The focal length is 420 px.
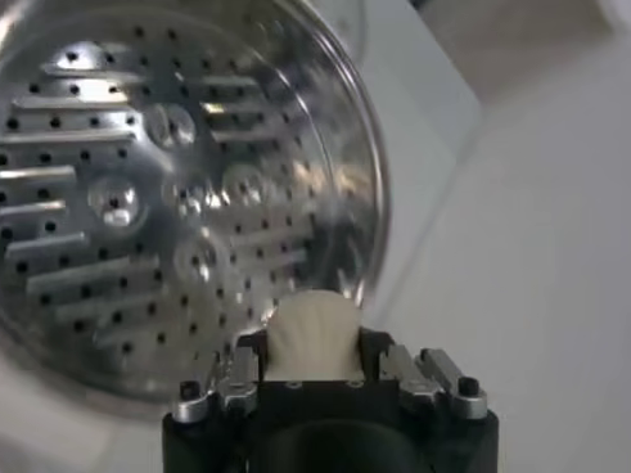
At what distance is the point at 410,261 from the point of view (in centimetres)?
63.7

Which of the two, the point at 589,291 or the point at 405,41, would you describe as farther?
the point at 405,41

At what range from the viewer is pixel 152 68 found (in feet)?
1.171

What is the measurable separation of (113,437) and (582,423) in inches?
17.08

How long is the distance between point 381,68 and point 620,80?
31.3 cm

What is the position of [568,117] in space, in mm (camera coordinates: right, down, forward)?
(330, -155, 569)

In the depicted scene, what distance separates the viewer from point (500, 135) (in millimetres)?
659

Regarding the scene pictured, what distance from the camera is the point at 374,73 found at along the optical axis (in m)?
0.668

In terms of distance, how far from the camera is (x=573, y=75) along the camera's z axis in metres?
0.614

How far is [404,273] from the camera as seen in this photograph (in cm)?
63.1

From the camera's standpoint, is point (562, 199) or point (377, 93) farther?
point (377, 93)

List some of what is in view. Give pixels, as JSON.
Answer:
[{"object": "baozi", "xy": [314, 338]}]

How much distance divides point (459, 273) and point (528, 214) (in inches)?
4.25

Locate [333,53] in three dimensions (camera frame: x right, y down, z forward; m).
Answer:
(0.015, -0.155, 0.362)

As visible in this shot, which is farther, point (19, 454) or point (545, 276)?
point (545, 276)

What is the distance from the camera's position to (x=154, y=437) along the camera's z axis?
1.428ft

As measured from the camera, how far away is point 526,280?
0.470 metres

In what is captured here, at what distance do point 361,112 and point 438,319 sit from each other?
28.4 centimetres
